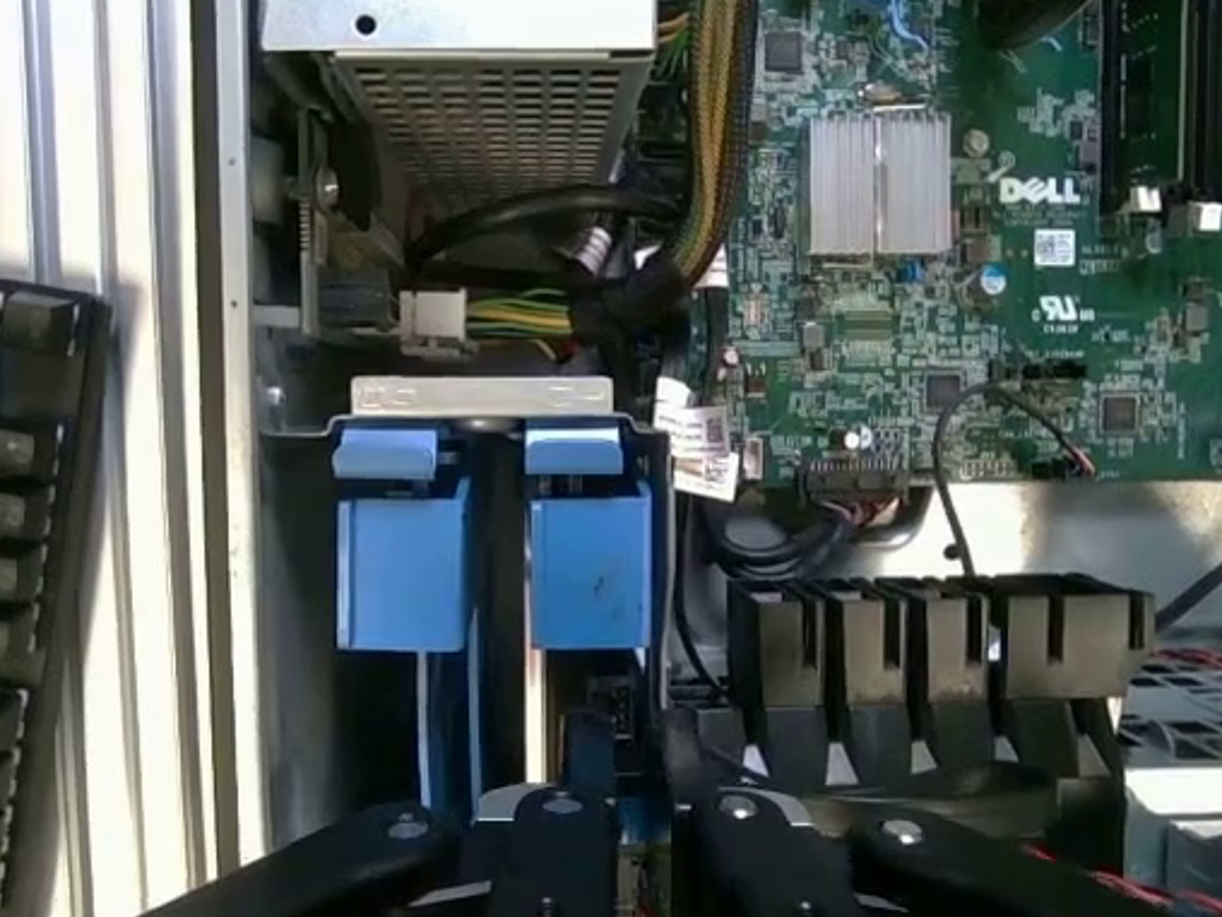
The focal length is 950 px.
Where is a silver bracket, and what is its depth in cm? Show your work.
Position in the image: (484, 398)
Endpoints: (352, 397), (612, 397)
Size in the image = 612 - 352 = 260 px
Real size: about 4.4 cm
Distance from the camera = focal length * real size / size in the image = 950 * 4.4 / 260 = 16.1 cm
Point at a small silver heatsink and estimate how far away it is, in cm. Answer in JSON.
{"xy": [879, 181], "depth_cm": 29.0}
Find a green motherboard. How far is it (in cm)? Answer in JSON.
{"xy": [989, 220], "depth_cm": 30.0}
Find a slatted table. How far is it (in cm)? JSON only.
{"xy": [3, 75], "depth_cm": 31.3}
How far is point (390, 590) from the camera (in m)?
0.163
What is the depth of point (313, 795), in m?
0.183
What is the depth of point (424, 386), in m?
0.162
